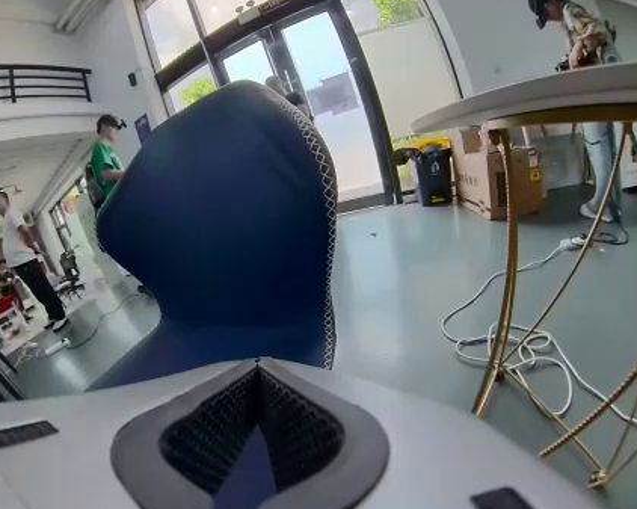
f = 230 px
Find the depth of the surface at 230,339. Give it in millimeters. 340 mm
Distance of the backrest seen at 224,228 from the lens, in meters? 0.291 m
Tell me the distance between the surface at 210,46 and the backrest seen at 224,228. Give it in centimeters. 319.9 cm
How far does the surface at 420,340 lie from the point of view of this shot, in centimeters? 78.1 cm
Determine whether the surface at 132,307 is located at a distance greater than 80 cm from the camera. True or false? true
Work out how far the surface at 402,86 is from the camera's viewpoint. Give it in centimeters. 205.2 cm
